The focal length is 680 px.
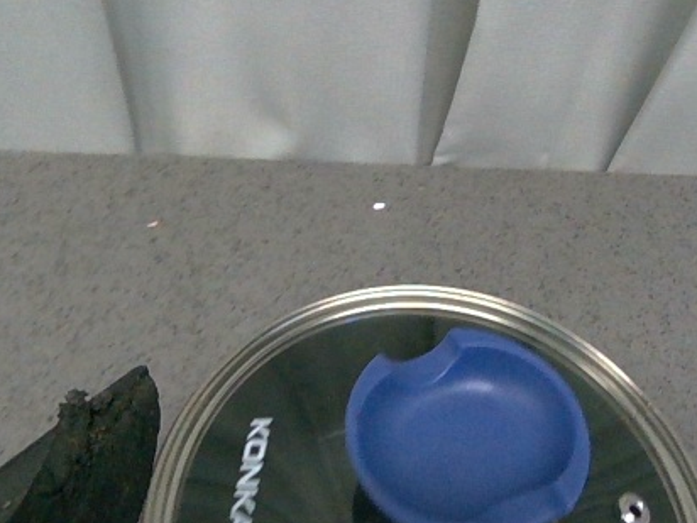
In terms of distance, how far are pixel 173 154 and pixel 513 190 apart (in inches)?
8.93

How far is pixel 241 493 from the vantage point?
7.54 inches

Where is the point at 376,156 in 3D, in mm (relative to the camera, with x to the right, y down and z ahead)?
(19, -70, 454)

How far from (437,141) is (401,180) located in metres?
0.036

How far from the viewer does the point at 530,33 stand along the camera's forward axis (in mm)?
376

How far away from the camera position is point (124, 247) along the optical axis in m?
0.389

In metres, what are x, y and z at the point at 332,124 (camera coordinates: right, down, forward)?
(-0.010, -0.087, 0.433)

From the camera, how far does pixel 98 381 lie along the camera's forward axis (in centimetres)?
32.7

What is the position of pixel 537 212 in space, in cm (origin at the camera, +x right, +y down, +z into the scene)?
(12.3, -3.2, 43.5)

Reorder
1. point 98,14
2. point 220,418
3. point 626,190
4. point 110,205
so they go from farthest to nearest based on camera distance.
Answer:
1. point 626,190
2. point 110,205
3. point 98,14
4. point 220,418

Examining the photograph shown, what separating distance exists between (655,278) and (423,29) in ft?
0.663

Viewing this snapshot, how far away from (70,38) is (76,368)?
188 millimetres

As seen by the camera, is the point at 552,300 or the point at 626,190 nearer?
the point at 552,300

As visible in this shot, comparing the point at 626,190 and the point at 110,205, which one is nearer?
the point at 110,205

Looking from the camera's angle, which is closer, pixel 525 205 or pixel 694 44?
pixel 694 44

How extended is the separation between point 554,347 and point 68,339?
0.781ft

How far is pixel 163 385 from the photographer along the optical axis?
1.074ft

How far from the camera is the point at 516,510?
15.2 centimetres

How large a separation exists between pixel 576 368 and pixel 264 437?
0.367 feet

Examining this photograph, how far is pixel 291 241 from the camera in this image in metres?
0.401

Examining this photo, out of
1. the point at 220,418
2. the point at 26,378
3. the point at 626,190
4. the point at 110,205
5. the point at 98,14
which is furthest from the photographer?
the point at 626,190

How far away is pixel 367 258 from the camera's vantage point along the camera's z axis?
0.395m

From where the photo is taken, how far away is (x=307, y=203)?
42.5cm
